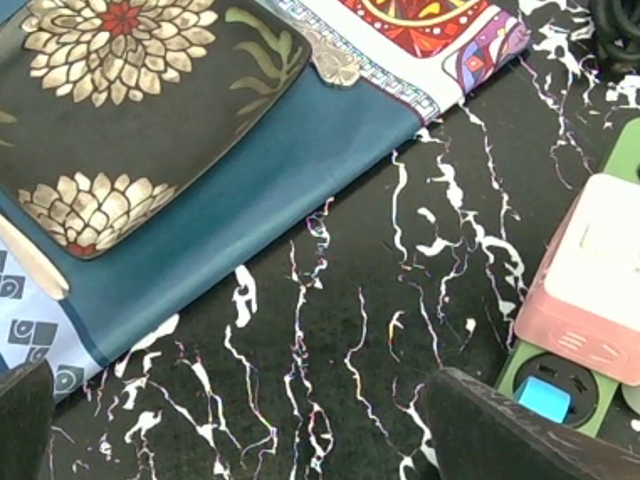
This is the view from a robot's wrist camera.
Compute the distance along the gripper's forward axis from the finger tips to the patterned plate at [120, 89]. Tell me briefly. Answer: Something like 0.29 m.
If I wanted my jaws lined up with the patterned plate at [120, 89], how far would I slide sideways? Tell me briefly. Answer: 0.08 m left, more or less.
